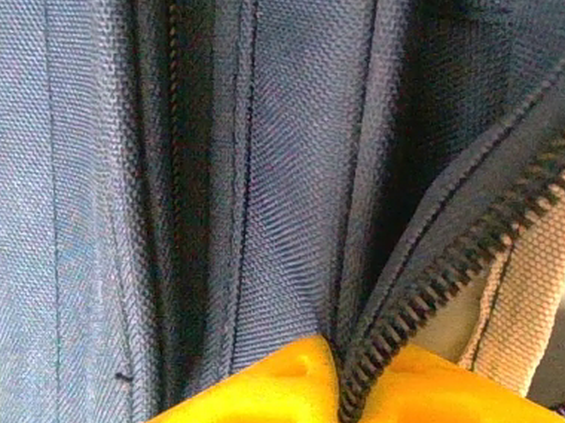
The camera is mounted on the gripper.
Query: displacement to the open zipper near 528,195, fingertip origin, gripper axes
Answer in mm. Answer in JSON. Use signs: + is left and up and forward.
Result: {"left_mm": -20, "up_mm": 40, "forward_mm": -14}
